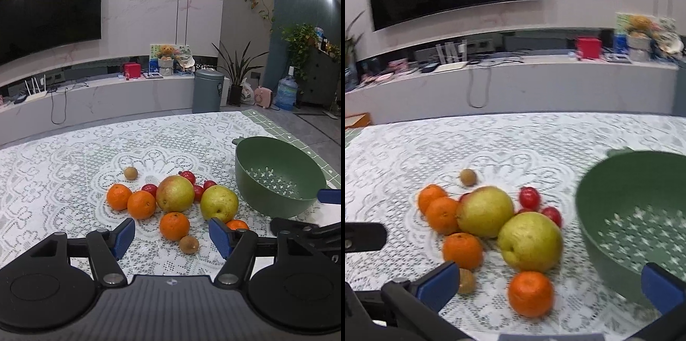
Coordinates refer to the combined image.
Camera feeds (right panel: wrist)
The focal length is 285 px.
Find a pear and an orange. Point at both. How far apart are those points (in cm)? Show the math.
Pear: at (530, 240), depth ≈ 26.3 cm
Orange: at (531, 294), depth ≈ 24.2 cm
Gap in the image plane ≈ 4.5 cm
Depth gap = 26.3 − 24.2 = 2.1 cm
Distance = √(gap in the image plane² + depth gap²) = √(4.5² + 2.1²) = 5.0 cm
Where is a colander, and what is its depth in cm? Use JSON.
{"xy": [668, 215], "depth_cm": 35.0}
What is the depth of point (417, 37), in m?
1.61
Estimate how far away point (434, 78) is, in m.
1.56
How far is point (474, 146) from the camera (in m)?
0.53
